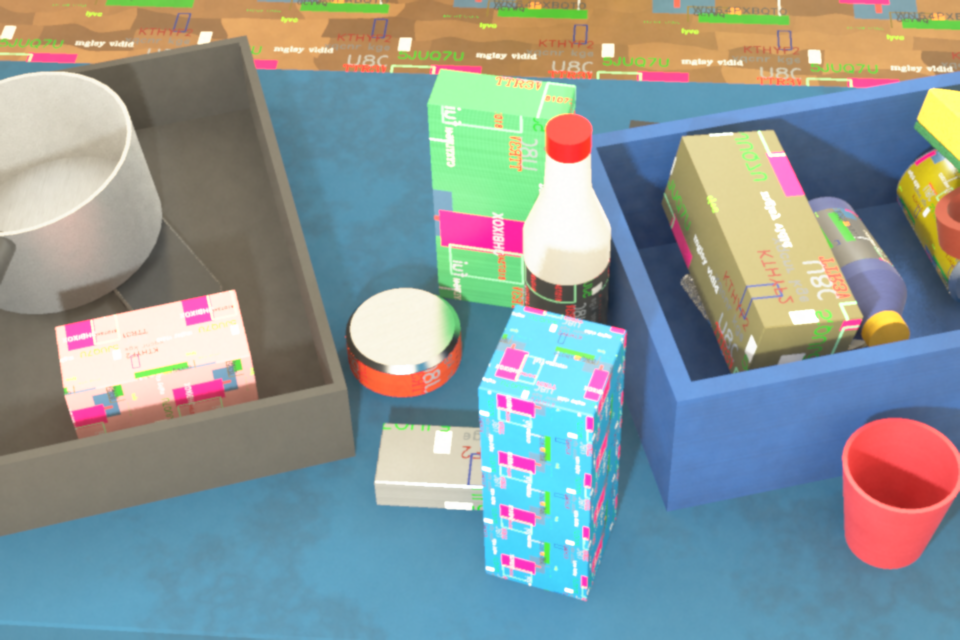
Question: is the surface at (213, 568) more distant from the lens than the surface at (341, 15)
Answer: no

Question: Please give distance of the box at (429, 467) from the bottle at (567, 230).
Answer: approximately 0.19 m

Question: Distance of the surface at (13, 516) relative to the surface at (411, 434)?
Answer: approximately 0.28 m

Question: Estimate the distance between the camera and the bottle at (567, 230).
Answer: approximately 1.17 m

